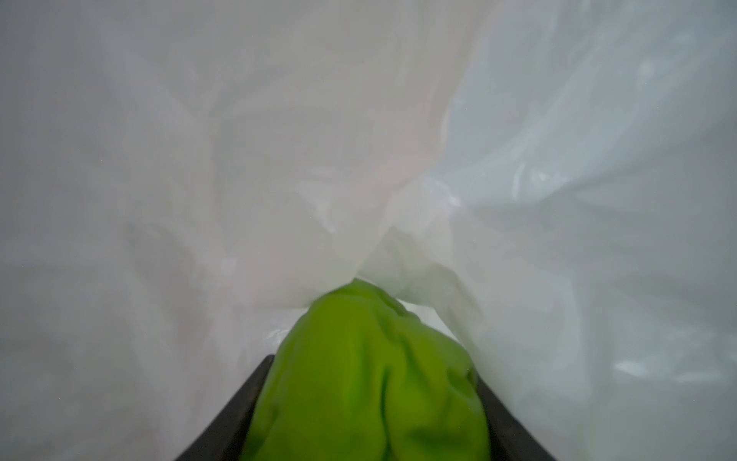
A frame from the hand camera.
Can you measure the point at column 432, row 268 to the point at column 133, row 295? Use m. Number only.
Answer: 0.212
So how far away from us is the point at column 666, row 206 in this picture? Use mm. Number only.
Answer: 191
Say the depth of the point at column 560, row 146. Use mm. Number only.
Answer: 197
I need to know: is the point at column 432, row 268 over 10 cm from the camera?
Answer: Yes.
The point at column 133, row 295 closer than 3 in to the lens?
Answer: No.
